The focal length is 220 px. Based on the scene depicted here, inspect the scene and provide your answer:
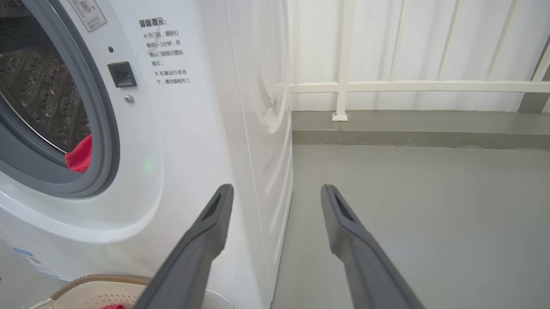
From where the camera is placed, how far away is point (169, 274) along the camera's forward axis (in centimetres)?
6.0

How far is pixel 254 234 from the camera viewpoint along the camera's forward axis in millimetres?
296

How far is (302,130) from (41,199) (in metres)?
0.911

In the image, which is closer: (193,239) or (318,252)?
(193,239)

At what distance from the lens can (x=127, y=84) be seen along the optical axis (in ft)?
0.690

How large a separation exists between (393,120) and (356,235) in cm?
116.1

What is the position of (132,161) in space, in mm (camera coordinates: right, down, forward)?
(-173, 8, 263)

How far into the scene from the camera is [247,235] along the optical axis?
269 millimetres

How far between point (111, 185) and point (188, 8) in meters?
0.259

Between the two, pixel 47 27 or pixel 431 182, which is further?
pixel 431 182

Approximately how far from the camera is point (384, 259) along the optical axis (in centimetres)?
6.7

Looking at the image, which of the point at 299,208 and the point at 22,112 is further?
the point at 299,208

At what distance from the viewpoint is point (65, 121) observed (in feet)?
1.753

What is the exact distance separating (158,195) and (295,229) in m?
0.447

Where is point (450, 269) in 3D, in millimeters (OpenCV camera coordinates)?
(409, 267, 492)

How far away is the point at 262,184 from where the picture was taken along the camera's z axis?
33.8 cm

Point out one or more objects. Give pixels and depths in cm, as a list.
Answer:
- grey gasket [104,128]: 24.1 cm
- steel drum [36,92]: 49.0 cm
- white railing [342,83]: 106.9 cm

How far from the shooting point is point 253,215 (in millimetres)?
289
